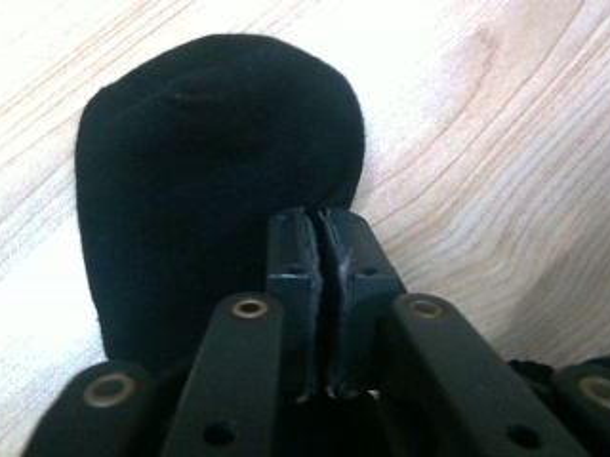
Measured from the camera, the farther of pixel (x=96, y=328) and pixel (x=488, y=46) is pixel (x=488, y=46).
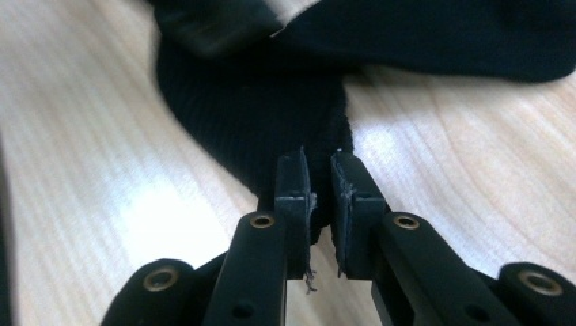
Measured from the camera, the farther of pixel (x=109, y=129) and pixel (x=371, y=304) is pixel (x=109, y=129).
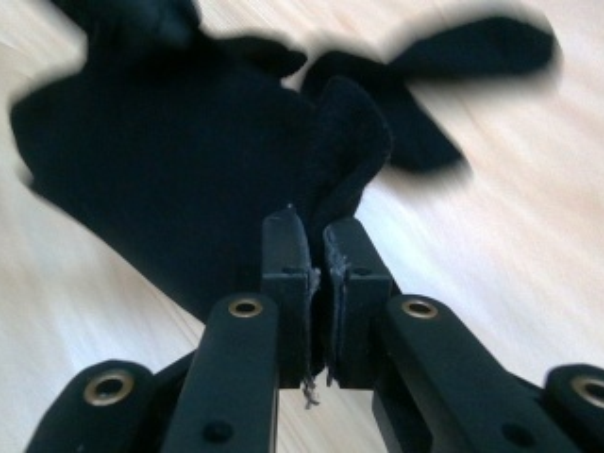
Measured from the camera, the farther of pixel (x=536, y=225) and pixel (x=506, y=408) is pixel (x=536, y=225).
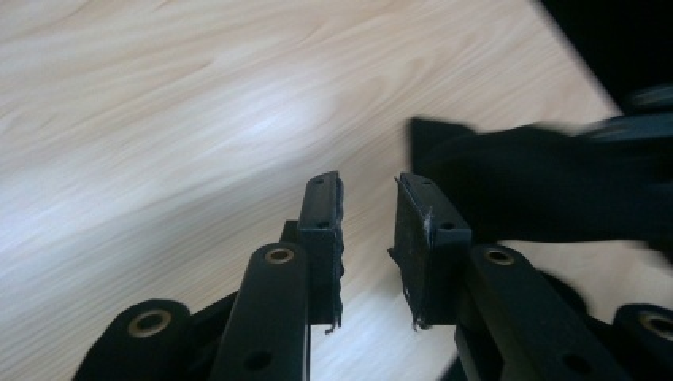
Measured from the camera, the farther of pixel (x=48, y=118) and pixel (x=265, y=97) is pixel (x=265, y=97).
